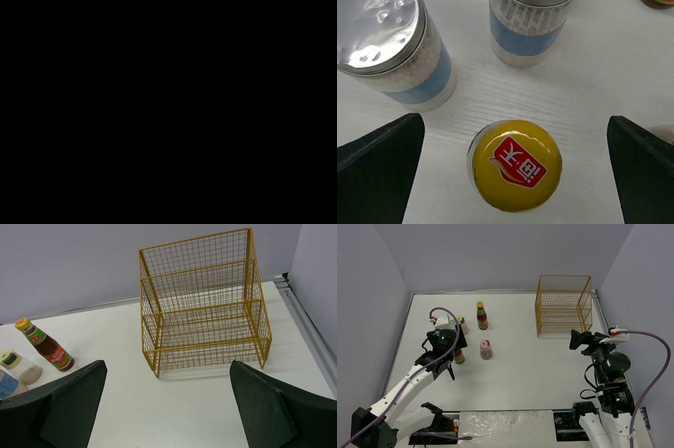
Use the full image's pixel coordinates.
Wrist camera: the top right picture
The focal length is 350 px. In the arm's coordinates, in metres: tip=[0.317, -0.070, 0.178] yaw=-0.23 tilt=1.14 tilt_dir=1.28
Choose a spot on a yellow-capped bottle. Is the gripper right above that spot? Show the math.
Yellow-capped bottle: pixel (513, 164)
Where the gripper would land: (515, 122)
Gap right in the picture ≈ -0.003 m
Gap up in the picture ≈ -0.018 m
Picture right, in the arm's axes = (cos(yaw), sin(yaw)) = (cos(-0.23), sin(-0.23)) = (0.974, -0.228)
Picture up, in the arm's axes = (-sin(yaw), cos(yaw)) = (0.228, 0.974)
Move = gap right × picture right + gap up × picture up = -0.003 × (0.974, -0.228) + (-0.018) × (0.228, 0.974) = (-0.007, -0.017) m
New position = tip + move = (0.317, -0.070) + (-0.007, -0.017) = (0.310, -0.087) m
Length of the move = √((-0.007)² + (-0.017)²) = 0.018 m
Lined up (within 0.02 m)? 0.018 < 0.02, so yes
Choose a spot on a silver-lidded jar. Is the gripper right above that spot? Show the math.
Silver-lidded jar: pixel (363, 19)
Where the gripper would land: (515, 122)
Gap right in the picture ≈ -0.073 m
Gap up in the picture ≈ 0.050 m
Picture right, in the arm's axes = (cos(yaw), sin(yaw)) = (cos(-0.23), sin(-0.23)) = (0.974, -0.228)
Picture up, in the arm's axes = (-sin(yaw), cos(yaw)) = (0.228, 0.974)
Move = gap right × picture right + gap up × picture up = -0.073 × (0.974, -0.228) + 0.050 × (0.228, 0.974) = (-0.060, 0.065) m
New position = tip + move = (0.317, -0.070) + (-0.060, 0.065) = (0.257, -0.005) m
Length of the move = √((-0.060)² + 0.065²) = 0.088 m
Lined up (within 0.02 m)? 0.088 ≥ 0.02, so no
